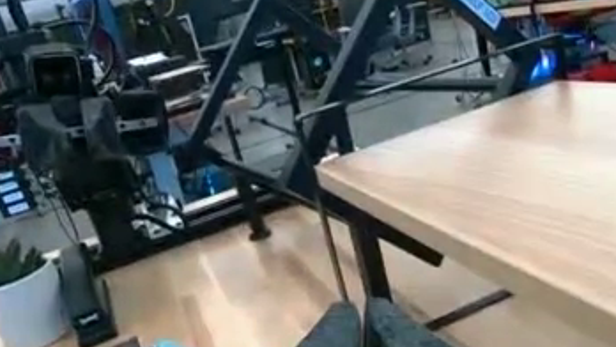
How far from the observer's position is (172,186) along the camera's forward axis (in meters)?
2.342

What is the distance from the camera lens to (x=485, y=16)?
1.468 ft

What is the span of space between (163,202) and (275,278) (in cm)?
28.1

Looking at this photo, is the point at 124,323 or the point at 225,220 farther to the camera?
the point at 225,220

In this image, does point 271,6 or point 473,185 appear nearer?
point 473,185

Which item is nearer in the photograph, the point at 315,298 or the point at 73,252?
the point at 315,298

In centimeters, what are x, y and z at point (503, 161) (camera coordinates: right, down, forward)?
(9.7, -0.5, 28.7)

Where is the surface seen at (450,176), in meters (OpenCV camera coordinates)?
(0.071, 0.002, 0.287)

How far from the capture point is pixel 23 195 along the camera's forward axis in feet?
6.850

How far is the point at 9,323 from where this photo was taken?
54.8cm

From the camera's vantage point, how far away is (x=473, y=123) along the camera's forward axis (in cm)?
37.1

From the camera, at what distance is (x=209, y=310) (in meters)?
0.543

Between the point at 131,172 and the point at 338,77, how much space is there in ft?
1.325

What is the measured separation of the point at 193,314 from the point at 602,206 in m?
0.417

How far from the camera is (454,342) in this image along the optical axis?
0.395 m

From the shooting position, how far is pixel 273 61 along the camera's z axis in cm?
69.7

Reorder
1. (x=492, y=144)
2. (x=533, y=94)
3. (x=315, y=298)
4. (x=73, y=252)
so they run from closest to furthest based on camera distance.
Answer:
1. (x=492, y=144)
2. (x=533, y=94)
3. (x=315, y=298)
4. (x=73, y=252)

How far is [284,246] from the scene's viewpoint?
2.125 ft

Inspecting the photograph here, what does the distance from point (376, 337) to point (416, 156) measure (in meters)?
0.253

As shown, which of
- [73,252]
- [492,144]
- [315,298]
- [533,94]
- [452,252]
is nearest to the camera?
[452,252]

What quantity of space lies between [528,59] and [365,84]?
119 mm

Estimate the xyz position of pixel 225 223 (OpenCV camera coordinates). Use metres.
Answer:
(-0.109, 0.068, 0.760)

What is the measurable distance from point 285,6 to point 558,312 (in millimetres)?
560
